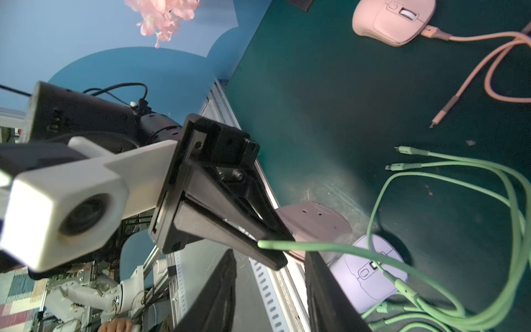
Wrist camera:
Q1. How far away along the pointing direction is the wireless mouse located at (391, 21) from the gripper fingertips? Use a full sentence.
A1. Only counting the approach direction, the wireless mouse located at (391, 21) is forward of the fingertip plane by 23.2 centimeters.

Q2. What lateral offset separates the wireless mouse located at (391, 21) from the gripper's fingertips? Use a full sentence.
A2. Taken left-right from the claw, the wireless mouse located at (391, 21) is located 16.4 centimeters right.

Q3. How far above or below the gripper's pointing line is the wireless mouse located at (391, 21) in the wrist camera image? Use a full sentence.
A3. In the eye-in-hand camera, the up/down gap between the gripper's aim and the wireless mouse located at (391, 21) is 12.6 centimeters up.

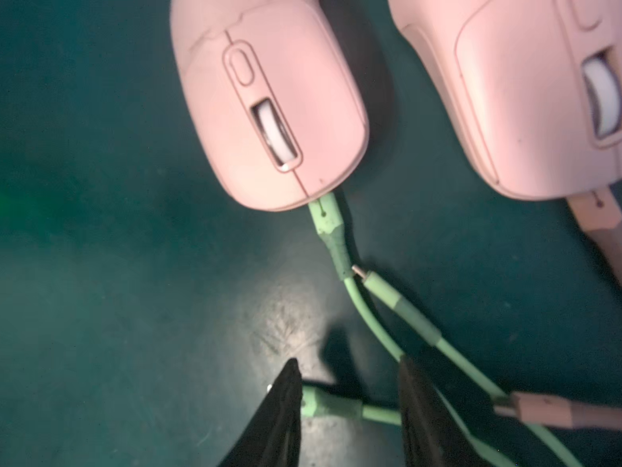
Q4. How far away along the pointing direction is the pink mouse located at (276, 106) from the gripper fingertips? Use a full sentence.
A4. Only counting the approach direction, the pink mouse located at (276, 106) is forward of the fingertip plane by 2.9 centimeters.

Q5. What lateral offset separates the pink mouse located at (276, 106) from the gripper's fingertips? Use a full sentence.
A5. Taken left-right from the claw, the pink mouse located at (276, 106) is located 2.2 centimeters left.

Q6. How far above or below the gripper's pointing line is the pink mouse located at (276, 106) in the wrist camera image? Use a full sentence.
A6. In the eye-in-hand camera, the up/down gap between the gripper's aim and the pink mouse located at (276, 106) is 8.1 centimeters up.

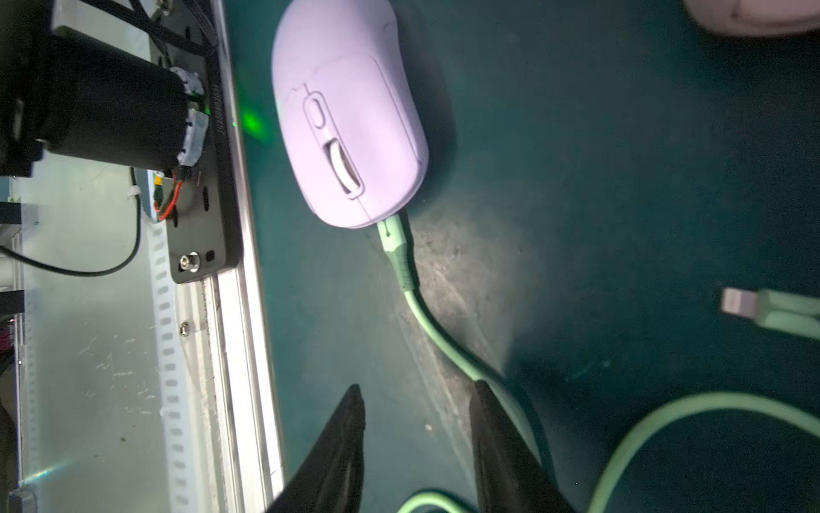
Q7. How far away along the pointing direction is the lilac mouse located at (348, 116) from the gripper fingertips? Use a full sentence.
A7. Only counting the approach direction, the lilac mouse located at (348, 116) is forward of the fingertip plane by 5.7 centimeters.

Q8. What lateral offset separates the lilac mouse located at (348, 116) from the gripper's fingertips? Use a full sentence.
A8. Taken left-right from the claw, the lilac mouse located at (348, 116) is located 2.5 centimeters left.

Q9. How far above or below the gripper's pointing line is the lilac mouse located at (348, 116) in the wrist camera image? Use a full sentence.
A9. In the eye-in-hand camera, the up/down gap between the gripper's aim and the lilac mouse located at (348, 116) is 7.8 centimeters up.

